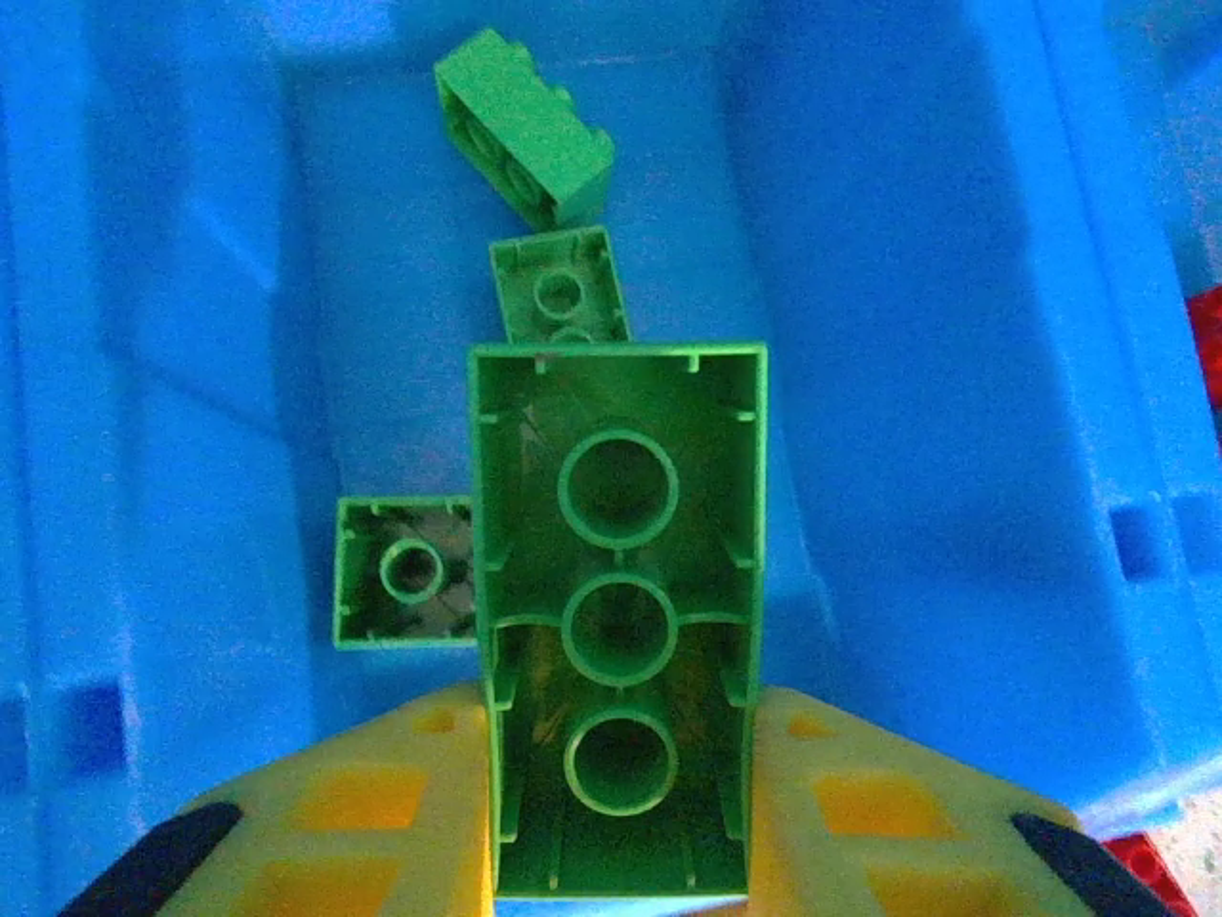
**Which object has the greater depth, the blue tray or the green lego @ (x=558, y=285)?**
green lego

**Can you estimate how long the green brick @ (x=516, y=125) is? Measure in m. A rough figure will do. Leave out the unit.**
0.05

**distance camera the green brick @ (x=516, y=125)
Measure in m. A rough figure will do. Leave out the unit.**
0.19

